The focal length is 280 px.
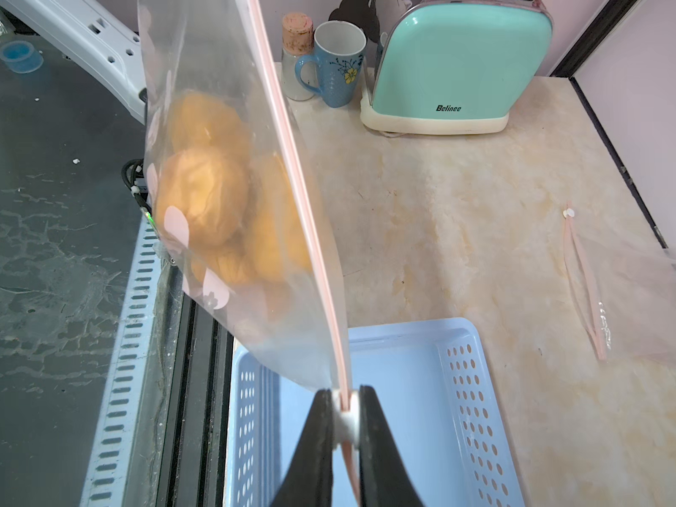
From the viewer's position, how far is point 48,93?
46.9 cm

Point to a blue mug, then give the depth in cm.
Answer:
(338, 65), 43.5 cm

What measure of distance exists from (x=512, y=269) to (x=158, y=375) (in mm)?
496

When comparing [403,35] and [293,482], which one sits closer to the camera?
[293,482]

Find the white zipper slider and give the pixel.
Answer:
(348, 422)

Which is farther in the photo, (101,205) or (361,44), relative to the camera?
(361,44)

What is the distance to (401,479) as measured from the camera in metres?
0.061

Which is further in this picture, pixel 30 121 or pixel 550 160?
pixel 550 160

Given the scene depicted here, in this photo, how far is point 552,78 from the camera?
615 millimetres

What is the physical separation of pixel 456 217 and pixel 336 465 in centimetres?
36.2

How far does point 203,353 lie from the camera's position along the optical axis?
353 mm

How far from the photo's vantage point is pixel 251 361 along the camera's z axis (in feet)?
1.004

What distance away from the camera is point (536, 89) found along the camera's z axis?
597mm

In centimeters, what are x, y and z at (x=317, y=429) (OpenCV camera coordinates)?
(-0.5, 4.3, 7.6)

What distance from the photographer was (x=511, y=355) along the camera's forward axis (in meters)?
0.383

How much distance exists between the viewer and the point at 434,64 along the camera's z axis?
39.9 centimetres

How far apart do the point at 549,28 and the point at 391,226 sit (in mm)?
332

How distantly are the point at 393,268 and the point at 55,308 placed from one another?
42.6 cm

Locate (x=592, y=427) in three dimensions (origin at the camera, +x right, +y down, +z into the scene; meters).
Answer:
(0.323, 0.206, 0.358)
